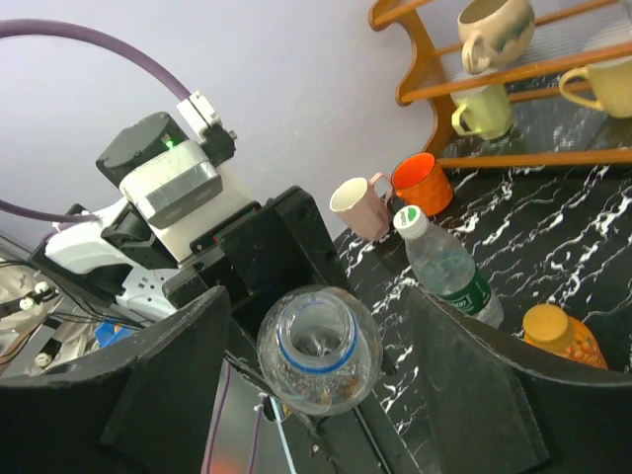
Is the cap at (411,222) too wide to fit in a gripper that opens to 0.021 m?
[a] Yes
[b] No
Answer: a
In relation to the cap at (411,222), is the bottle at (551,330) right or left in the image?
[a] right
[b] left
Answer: a
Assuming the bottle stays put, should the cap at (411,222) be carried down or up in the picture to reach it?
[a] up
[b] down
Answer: b
